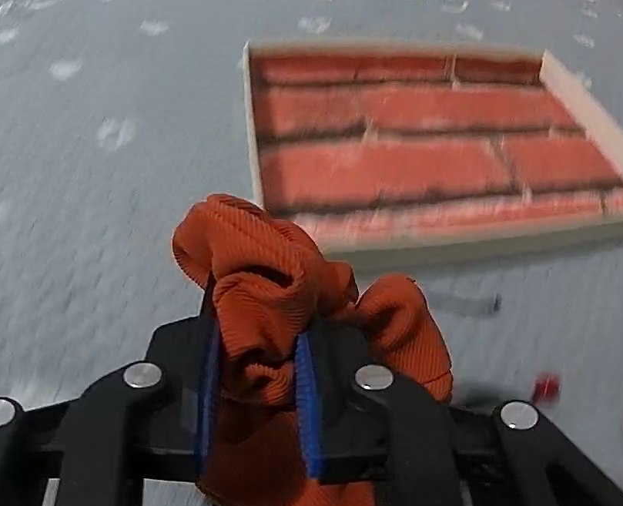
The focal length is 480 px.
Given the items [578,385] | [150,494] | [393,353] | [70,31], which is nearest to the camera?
[393,353]

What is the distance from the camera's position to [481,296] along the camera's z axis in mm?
284

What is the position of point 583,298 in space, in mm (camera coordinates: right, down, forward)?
(184, 38, 286)

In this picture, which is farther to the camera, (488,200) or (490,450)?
(488,200)

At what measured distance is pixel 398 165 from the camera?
35.3 centimetres

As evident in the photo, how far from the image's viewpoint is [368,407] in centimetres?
8.1

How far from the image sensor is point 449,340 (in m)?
0.26

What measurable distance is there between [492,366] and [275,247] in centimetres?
19.6

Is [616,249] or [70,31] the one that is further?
[70,31]

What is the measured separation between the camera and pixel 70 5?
1.713 feet

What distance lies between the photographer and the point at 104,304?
0.25 m

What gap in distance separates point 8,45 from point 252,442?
55.8 centimetres

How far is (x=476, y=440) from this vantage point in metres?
0.08

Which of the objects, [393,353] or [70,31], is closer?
[393,353]

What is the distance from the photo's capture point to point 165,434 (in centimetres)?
7.2

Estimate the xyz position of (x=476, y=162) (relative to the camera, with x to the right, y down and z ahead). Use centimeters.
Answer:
(13.4, -6.9, 36.3)

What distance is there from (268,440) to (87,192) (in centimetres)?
26.3

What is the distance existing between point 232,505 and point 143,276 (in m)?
0.19

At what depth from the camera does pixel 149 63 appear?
0.43 m

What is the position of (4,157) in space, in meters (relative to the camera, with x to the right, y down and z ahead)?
(-0.245, -0.069, 0.320)

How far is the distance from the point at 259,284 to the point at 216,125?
0.29 metres

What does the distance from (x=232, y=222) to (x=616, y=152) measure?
401 millimetres

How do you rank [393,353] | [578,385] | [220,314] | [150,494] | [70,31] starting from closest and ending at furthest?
1. [220,314]
2. [393,353]
3. [150,494]
4. [578,385]
5. [70,31]
